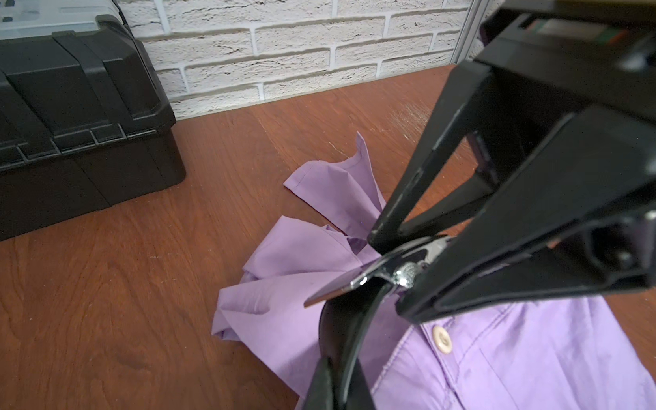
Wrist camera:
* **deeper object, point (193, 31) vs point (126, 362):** Point (193, 31)
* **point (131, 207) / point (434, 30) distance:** 30in
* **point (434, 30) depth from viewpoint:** 28in
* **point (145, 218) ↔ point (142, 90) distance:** 6in
